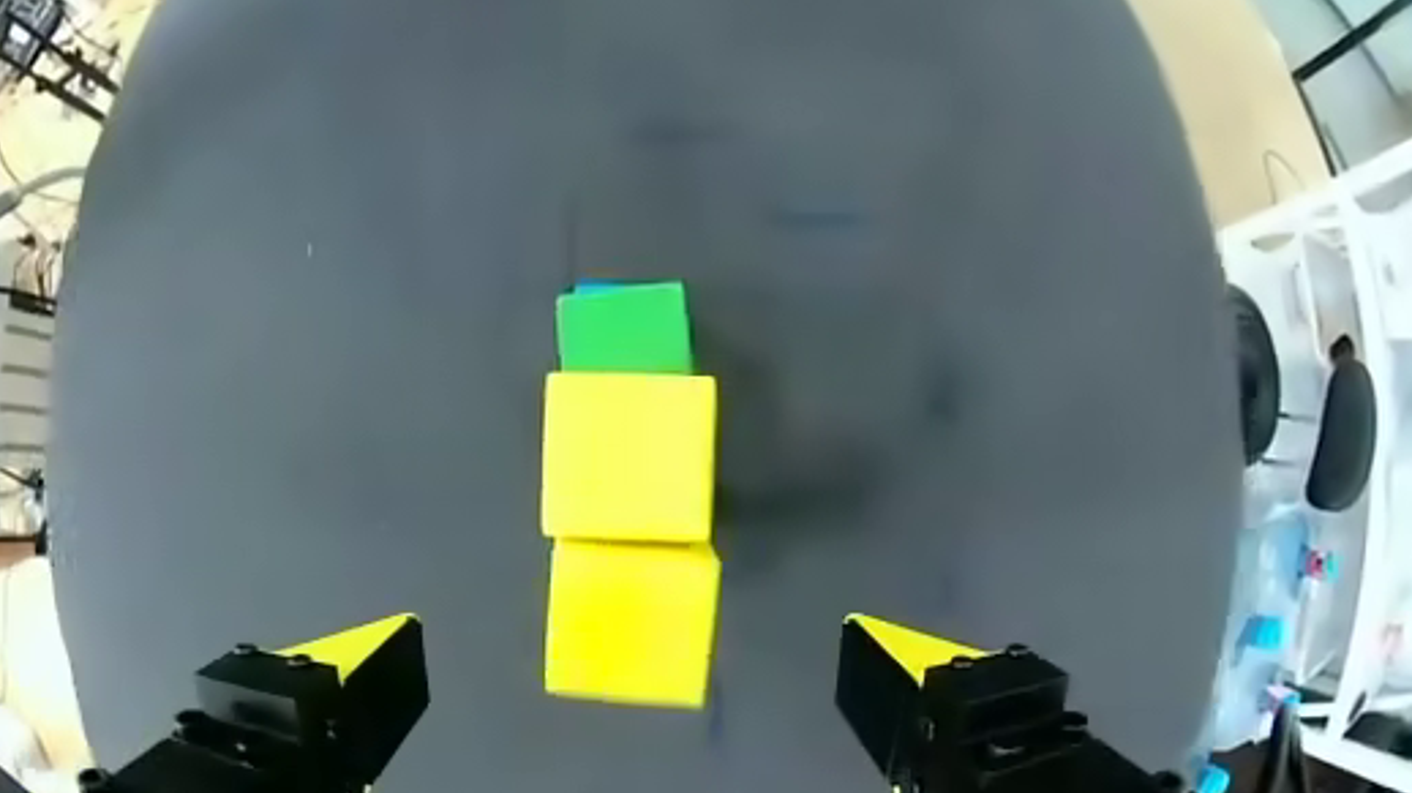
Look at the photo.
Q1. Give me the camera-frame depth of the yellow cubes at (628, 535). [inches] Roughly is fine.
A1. 4 in.

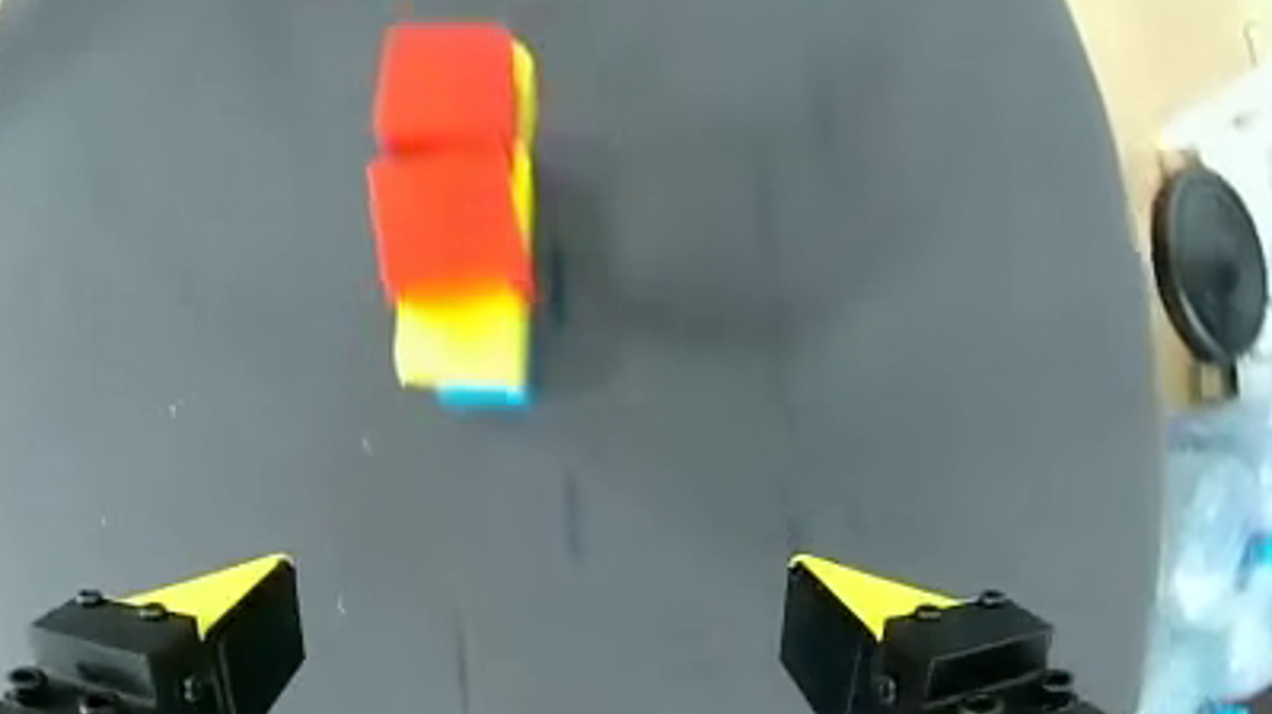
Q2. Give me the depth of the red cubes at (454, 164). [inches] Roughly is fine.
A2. 6 in.

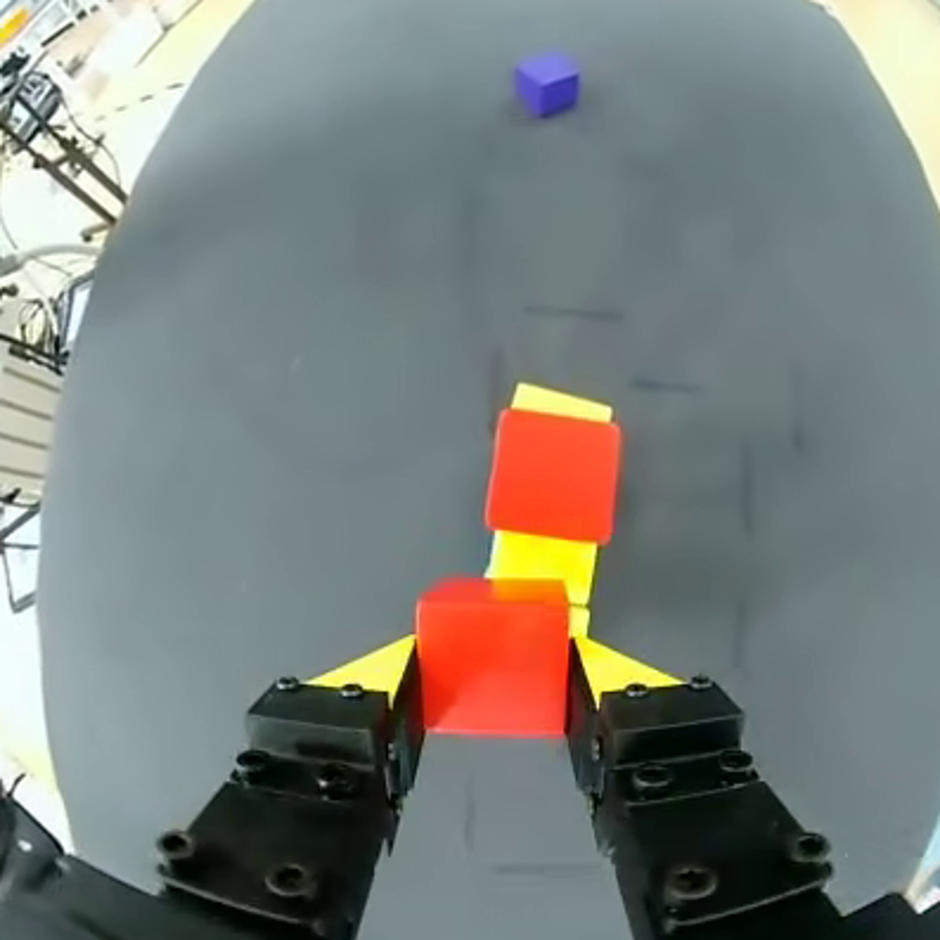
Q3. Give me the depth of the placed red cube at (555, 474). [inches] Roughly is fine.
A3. 5 in.

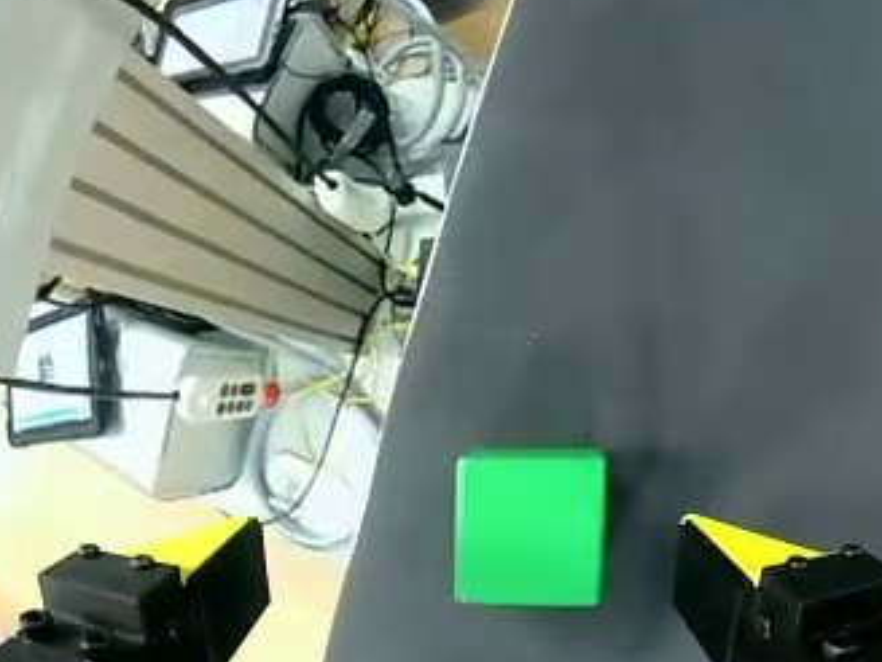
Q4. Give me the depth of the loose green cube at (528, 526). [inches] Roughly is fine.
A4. 4 in.

